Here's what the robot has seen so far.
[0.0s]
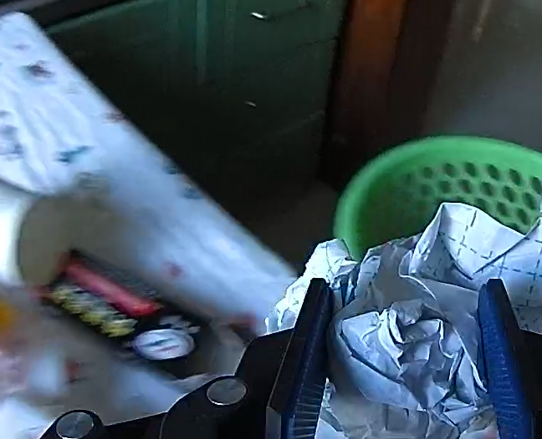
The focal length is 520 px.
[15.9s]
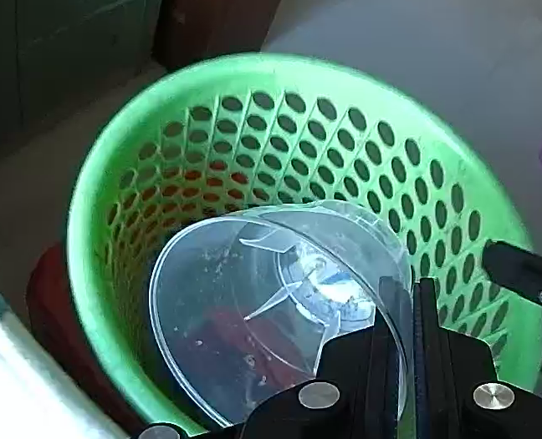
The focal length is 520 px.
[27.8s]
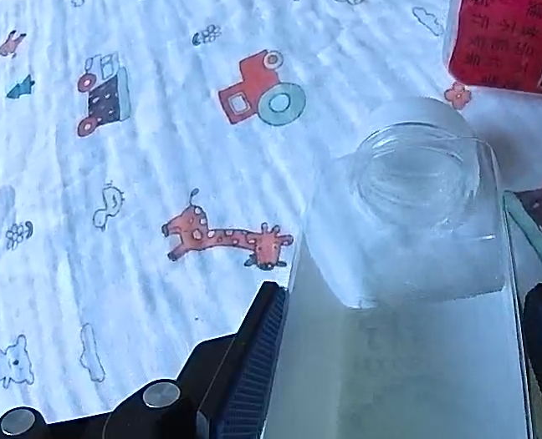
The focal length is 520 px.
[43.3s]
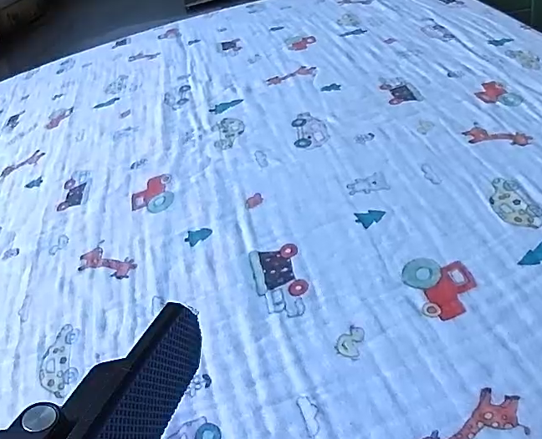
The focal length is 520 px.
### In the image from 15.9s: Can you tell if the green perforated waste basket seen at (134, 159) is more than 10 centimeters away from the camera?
yes

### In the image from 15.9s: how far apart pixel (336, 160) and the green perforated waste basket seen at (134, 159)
~16.5 centimeters

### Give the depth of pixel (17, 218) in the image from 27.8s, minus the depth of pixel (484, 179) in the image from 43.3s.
-9.4 centimeters

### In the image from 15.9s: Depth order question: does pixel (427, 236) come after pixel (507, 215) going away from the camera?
yes

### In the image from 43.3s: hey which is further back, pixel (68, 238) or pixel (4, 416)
pixel (68, 238)

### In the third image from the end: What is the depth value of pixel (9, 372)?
~17.2 centimeters

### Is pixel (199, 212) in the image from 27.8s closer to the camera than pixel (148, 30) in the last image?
yes

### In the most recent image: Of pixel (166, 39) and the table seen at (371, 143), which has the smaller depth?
the table seen at (371, 143)

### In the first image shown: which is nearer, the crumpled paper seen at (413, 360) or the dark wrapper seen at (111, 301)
the crumpled paper

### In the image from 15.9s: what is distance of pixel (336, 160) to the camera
~38.5 centimeters

